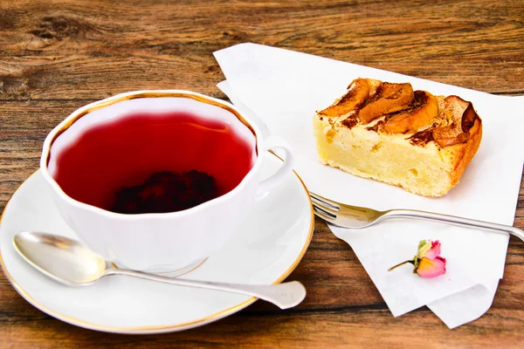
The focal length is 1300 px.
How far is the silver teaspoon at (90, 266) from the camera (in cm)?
61.4
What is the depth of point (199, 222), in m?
0.607
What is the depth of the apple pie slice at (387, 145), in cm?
72.6
